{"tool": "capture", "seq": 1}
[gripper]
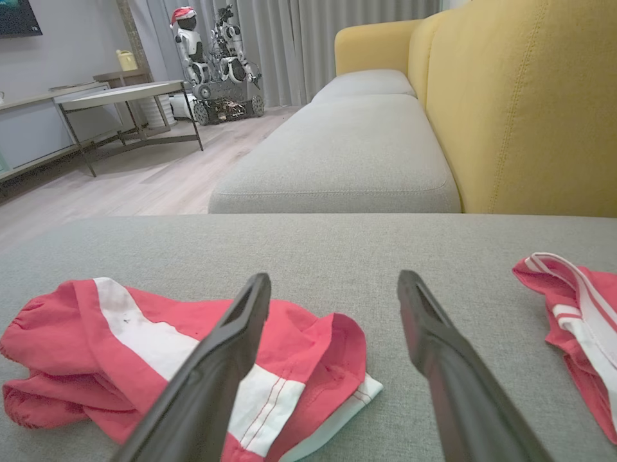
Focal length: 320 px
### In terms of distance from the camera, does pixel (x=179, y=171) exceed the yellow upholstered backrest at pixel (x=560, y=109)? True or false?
True.

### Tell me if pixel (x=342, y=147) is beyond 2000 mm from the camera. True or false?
False.

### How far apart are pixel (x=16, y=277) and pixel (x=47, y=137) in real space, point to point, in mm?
About 2306 mm.

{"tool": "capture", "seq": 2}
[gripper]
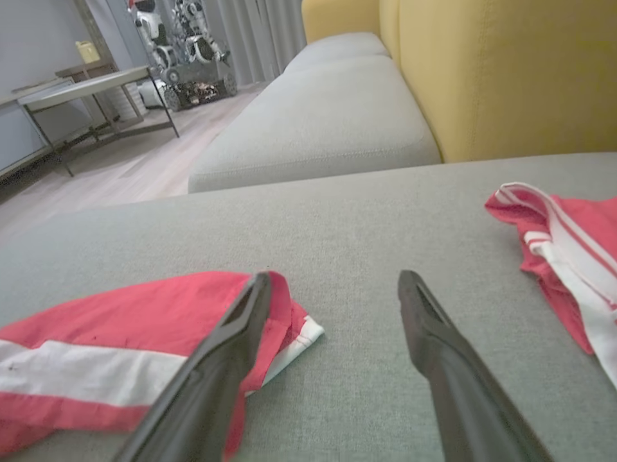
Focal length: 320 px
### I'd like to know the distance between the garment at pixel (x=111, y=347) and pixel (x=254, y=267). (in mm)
About 137 mm.

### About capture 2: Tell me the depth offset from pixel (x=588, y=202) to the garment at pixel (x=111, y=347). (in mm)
About -41 mm.

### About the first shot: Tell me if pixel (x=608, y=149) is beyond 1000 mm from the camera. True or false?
False.

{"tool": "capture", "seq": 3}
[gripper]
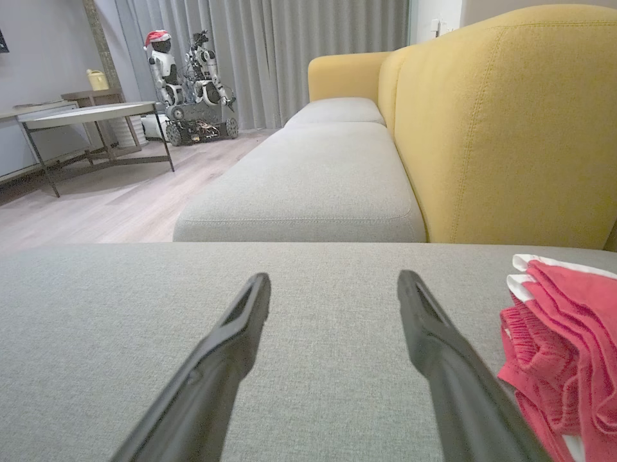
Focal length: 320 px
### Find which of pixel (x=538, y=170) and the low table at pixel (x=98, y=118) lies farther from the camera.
The low table at pixel (x=98, y=118).

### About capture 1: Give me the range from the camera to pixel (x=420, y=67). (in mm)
About 1630 mm.

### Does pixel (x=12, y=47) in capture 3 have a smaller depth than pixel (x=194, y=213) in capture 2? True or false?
False.

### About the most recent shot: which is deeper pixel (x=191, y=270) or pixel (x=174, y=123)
Pixel (x=174, y=123).

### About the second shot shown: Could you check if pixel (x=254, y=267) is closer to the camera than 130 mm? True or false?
False.

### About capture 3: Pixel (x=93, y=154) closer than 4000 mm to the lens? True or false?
True.

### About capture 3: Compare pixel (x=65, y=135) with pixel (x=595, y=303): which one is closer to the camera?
Pixel (x=595, y=303).

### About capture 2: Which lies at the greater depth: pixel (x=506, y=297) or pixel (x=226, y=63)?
Pixel (x=226, y=63).

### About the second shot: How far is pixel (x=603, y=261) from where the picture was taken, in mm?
About 183 mm.

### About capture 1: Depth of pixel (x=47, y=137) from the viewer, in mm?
About 2198 mm.

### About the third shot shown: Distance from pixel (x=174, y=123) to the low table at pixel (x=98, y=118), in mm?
About 1334 mm.

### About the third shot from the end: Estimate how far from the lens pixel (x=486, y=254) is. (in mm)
About 337 mm.

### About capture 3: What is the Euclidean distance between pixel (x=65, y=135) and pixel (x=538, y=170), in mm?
About 2991 mm.

